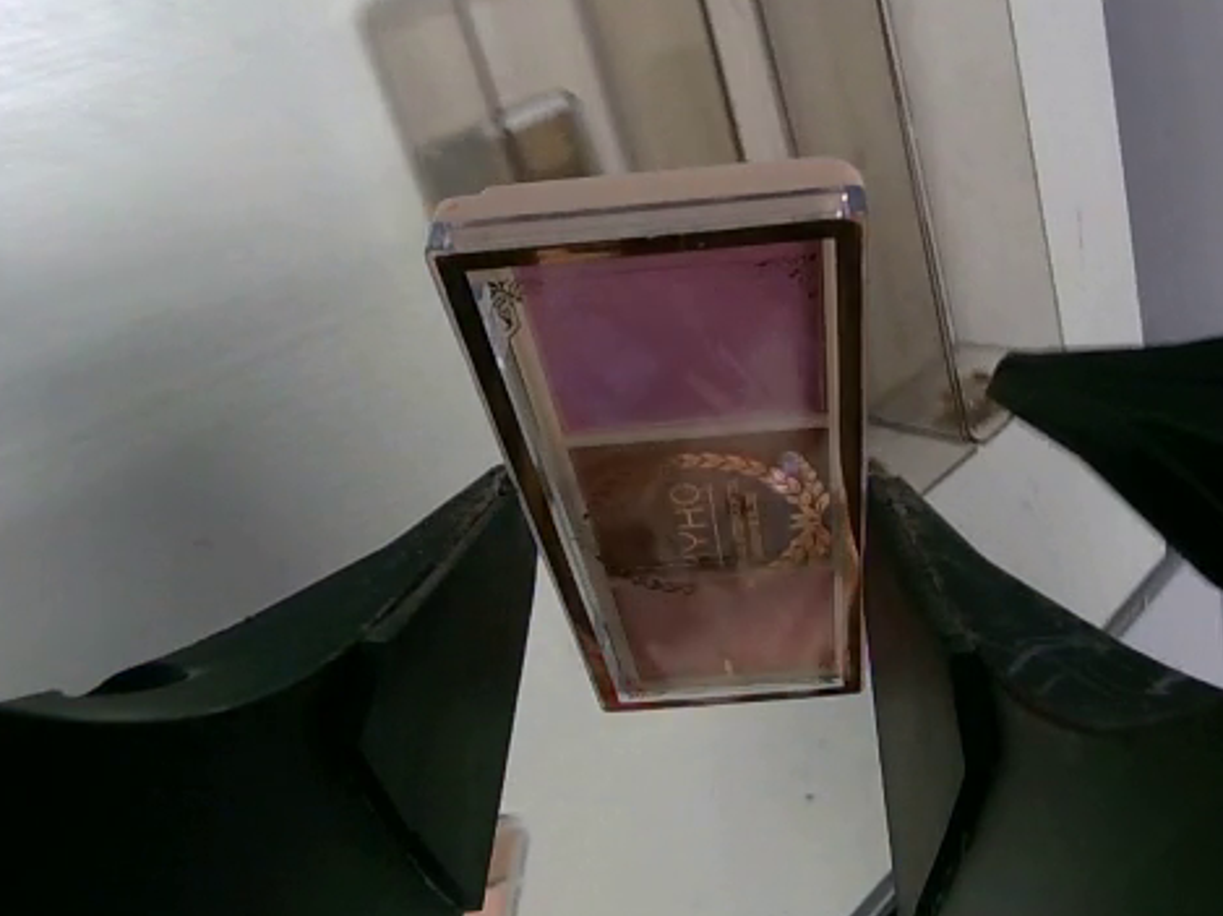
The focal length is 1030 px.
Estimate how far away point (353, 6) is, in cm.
29.2
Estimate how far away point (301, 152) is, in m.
0.288
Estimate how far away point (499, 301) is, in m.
0.117
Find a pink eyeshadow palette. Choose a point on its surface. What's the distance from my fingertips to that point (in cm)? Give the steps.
Where the fingertips would meet: at (699, 493), depth ≈ 14.9 cm
Pink eyeshadow palette: at (692, 431), depth ≈ 13.3 cm
Forward = object depth - fingertip depth = 13.3 - 14.9 = -1.6 cm
Right of the fingertips ≈ 0.0 cm
Down from the fingertips ≈ -1.0 cm
Total distance = √(forward² + right² + down²) = √((-1.6)² + 0.0² + (-1.0)²) = 1.9 cm
